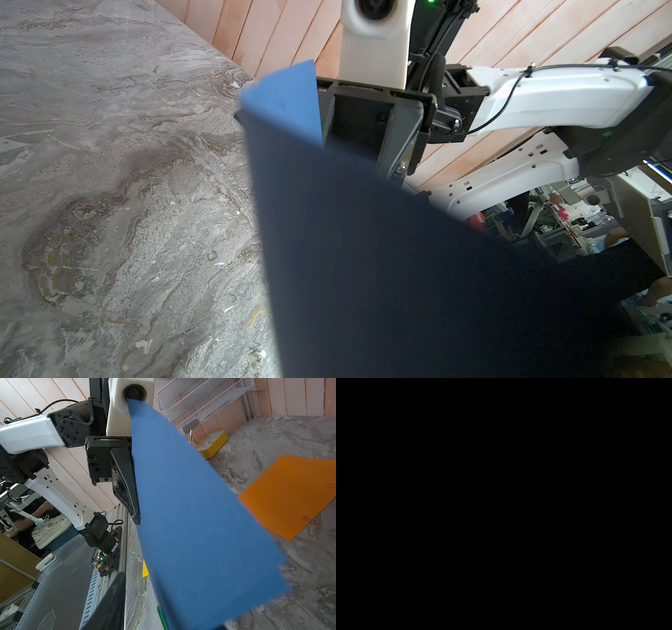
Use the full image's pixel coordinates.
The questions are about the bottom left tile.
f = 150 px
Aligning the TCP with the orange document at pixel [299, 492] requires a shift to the right.
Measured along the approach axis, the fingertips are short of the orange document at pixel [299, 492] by 0.229 meters.
